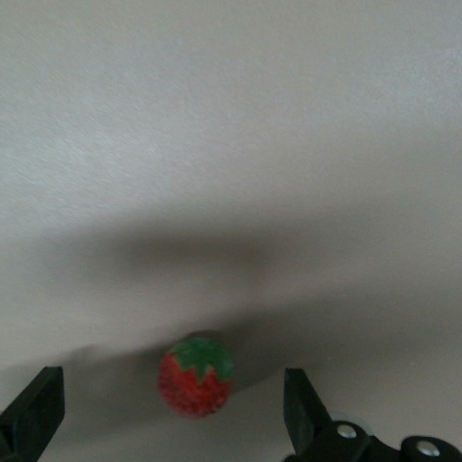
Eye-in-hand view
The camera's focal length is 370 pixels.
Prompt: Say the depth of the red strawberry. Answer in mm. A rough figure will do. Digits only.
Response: 145

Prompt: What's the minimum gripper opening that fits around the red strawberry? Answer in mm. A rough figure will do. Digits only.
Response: 28

